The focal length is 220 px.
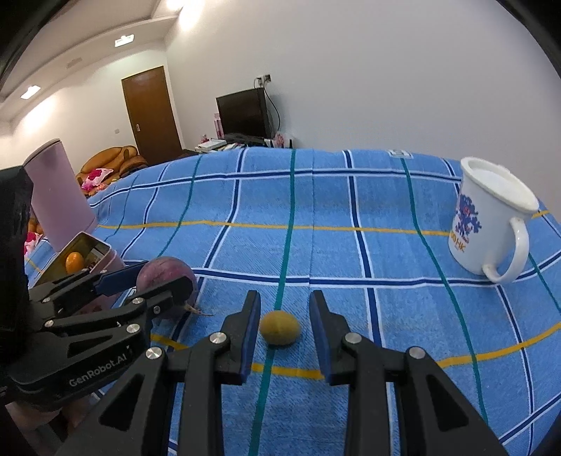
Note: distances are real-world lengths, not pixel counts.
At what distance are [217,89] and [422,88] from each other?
2.182m

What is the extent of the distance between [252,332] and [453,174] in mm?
316

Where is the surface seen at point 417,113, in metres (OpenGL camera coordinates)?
(0.678, 0.646, -0.788)

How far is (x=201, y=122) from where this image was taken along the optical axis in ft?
8.795

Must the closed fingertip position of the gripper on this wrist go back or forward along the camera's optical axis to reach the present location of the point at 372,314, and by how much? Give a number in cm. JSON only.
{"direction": "forward", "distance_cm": 1.9}

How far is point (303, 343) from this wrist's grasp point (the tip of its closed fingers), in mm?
40

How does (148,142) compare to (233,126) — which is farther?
(148,142)

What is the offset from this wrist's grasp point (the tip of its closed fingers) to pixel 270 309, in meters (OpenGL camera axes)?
(-0.011, -0.017, -0.037)

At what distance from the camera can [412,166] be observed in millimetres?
237

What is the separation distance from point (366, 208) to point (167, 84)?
15.486 ft

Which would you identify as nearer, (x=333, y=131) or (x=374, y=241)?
(x=374, y=241)

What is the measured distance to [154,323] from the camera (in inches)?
6.25

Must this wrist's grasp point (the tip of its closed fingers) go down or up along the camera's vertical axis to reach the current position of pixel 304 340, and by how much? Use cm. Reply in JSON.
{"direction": "down", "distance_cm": 3.4}

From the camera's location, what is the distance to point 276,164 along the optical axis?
280 millimetres

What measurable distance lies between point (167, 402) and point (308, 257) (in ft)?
0.566

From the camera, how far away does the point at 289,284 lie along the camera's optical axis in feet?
0.601

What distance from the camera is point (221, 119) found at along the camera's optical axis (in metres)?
1.928

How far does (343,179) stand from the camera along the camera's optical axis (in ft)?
0.831

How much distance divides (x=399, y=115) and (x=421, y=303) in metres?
1.139

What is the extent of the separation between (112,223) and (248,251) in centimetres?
31.7

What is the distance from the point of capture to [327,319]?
9.2 centimetres

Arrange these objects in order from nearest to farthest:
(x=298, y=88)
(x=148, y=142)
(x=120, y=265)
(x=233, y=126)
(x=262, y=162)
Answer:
(x=120, y=265) < (x=262, y=162) < (x=298, y=88) < (x=233, y=126) < (x=148, y=142)

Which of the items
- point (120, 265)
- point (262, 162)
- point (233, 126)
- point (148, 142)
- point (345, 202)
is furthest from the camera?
point (148, 142)

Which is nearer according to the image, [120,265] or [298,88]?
[120,265]

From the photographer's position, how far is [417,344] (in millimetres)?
118

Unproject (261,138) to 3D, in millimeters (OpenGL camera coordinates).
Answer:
(-178, 851, -1627)

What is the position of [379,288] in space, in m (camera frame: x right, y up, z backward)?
(0.081, -0.040, -0.166)
